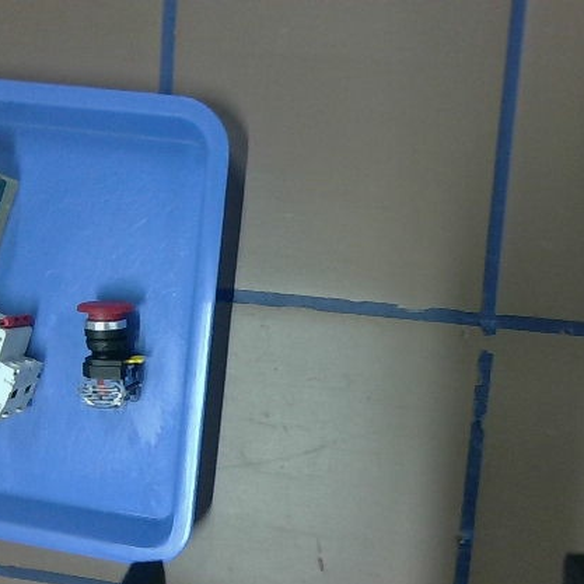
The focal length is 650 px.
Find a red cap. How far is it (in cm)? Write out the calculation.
Pixel: (101, 311)
Opposite edges: (79, 311), (132, 311)
Size in the image = 132 - 79 = 53 px
True size ≈ 3.6 cm
Distance from the camera = focal length × true size / size in the image = 650 × 3.6 / 53 = 44.2 cm
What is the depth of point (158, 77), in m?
0.462
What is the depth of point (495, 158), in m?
0.439
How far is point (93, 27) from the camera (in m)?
0.465
